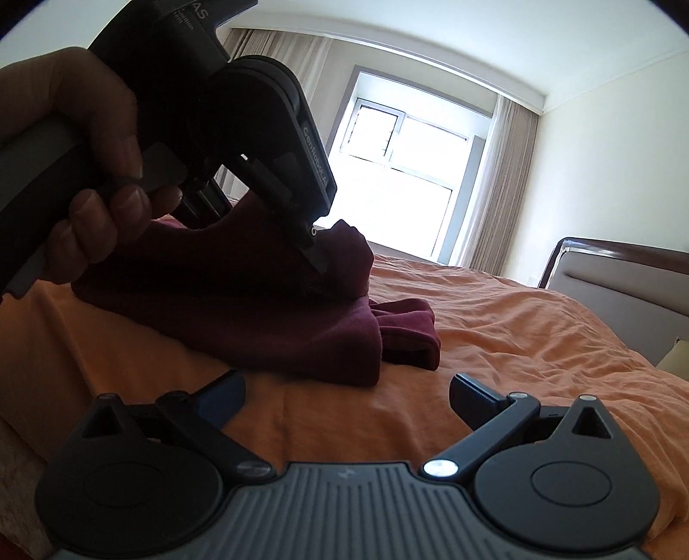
which one closer to camera, the surface at x=460, y=467 or the surface at x=413, y=184?
=> The surface at x=460, y=467 is in front.
Of the two, the surface at x=525, y=357 and the surface at x=616, y=301, which one is farther back?
=> Looks like the surface at x=616, y=301.
Measure how far the surface at x=525, y=357 and the surface at x=563, y=290 are from each other. Answer in mm.
=> That's roughly 1512 mm.
